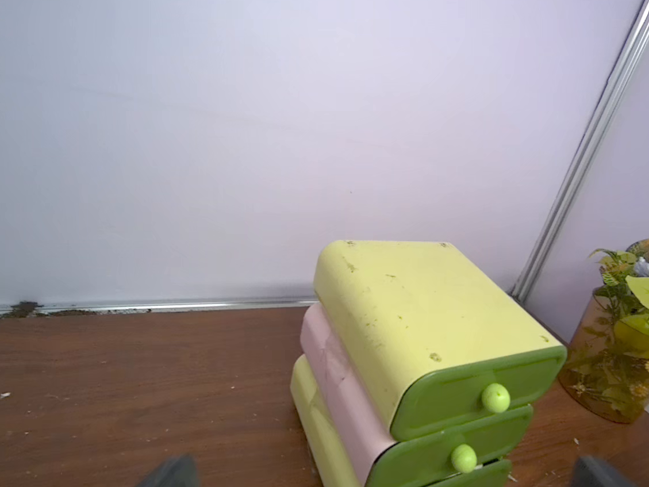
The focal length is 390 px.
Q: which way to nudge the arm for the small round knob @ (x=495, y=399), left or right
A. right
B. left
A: A
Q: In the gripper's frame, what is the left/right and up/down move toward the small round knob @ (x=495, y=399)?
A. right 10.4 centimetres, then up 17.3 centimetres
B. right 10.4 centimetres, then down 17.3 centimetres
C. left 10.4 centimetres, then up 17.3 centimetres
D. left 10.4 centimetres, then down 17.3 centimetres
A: B
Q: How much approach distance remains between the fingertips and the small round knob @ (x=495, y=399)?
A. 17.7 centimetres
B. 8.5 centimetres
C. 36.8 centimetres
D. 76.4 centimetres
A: A
